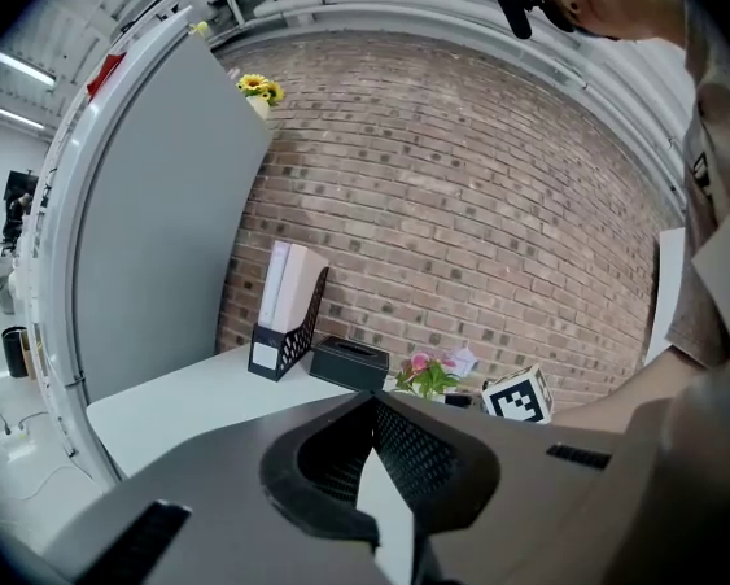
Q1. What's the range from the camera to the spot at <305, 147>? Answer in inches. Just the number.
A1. 26.9

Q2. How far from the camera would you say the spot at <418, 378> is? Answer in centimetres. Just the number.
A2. 29.9

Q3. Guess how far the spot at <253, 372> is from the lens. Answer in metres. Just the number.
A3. 0.440

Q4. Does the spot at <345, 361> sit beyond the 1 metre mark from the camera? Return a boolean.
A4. False

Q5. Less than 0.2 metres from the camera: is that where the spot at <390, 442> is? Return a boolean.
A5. True

